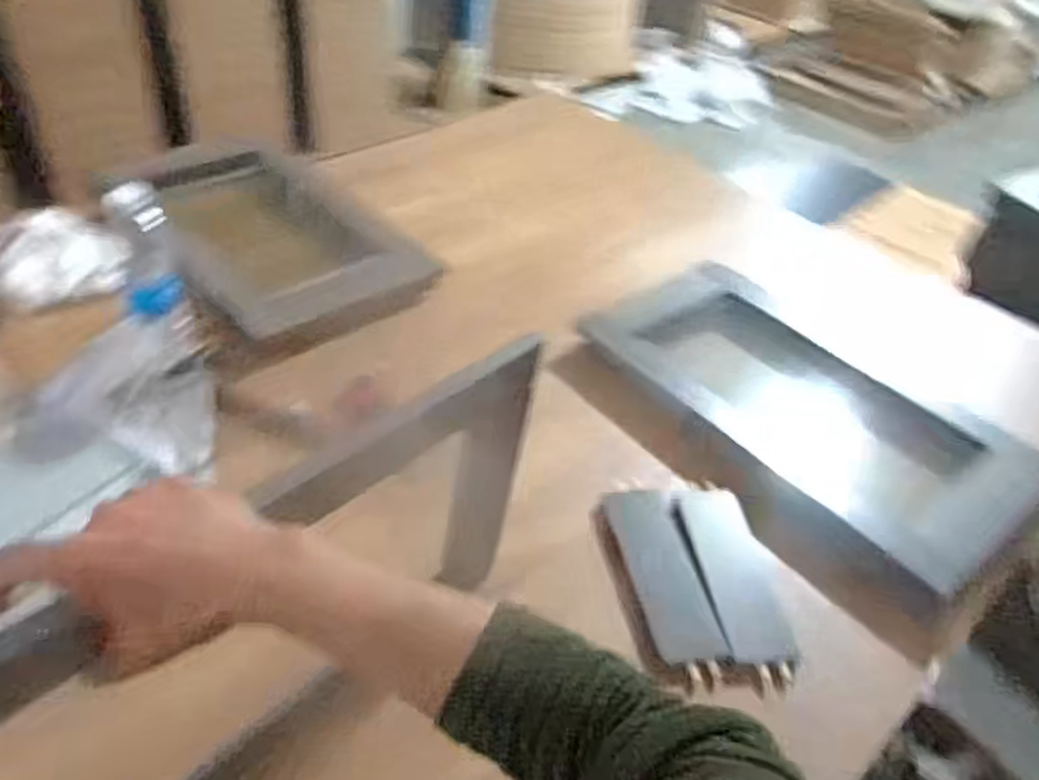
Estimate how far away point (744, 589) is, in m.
0.74
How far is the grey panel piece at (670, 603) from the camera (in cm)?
74.5
